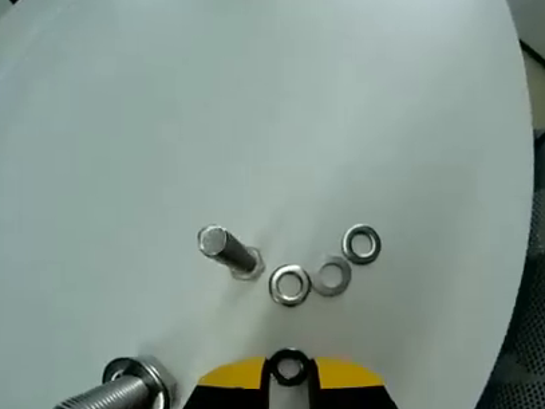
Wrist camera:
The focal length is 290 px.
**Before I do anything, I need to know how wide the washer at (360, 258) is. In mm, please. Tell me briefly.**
roughly 20 millimeters

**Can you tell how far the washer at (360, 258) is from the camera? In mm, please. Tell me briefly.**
Roughly 136 millimeters from the viewpoint.

